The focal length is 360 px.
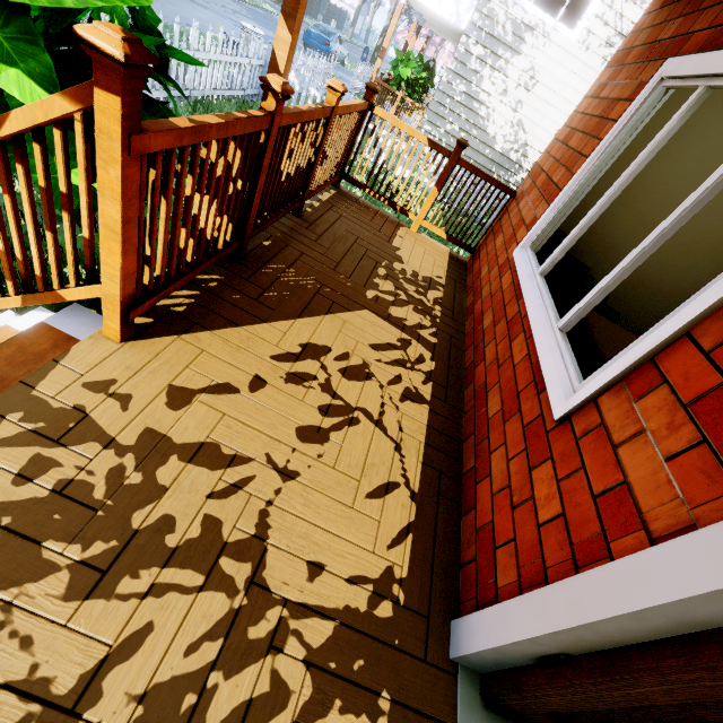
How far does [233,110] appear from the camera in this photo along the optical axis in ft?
23.0

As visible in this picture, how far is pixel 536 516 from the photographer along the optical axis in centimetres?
139

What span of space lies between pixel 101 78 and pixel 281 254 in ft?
5.91

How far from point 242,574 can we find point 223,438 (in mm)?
552

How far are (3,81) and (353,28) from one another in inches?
2409

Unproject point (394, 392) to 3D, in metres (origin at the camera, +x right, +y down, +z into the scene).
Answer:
(0.21, 0.20, 2.30)

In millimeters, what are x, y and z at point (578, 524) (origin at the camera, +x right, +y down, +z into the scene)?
(723, 543, 1202)

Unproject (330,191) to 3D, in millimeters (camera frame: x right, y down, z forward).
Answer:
(-362, -1982, 4215)

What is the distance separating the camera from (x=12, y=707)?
2.93 ft

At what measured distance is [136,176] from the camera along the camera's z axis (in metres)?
1.26

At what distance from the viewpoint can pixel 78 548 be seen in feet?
3.76

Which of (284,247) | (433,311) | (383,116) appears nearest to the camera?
(284,247)

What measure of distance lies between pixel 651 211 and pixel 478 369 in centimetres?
305

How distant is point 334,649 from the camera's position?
1.25 meters

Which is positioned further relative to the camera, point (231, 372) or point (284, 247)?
point (284, 247)

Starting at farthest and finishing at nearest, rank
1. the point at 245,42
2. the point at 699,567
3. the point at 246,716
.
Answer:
the point at 245,42, the point at 246,716, the point at 699,567

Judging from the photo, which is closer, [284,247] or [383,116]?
[284,247]

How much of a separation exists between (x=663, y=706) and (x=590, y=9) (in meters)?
12.8

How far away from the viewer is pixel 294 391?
195 cm

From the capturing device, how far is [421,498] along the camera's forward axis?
1837 mm

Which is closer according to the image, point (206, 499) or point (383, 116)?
point (206, 499)

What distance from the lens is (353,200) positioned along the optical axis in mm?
4332

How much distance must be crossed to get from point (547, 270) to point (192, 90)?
724 centimetres
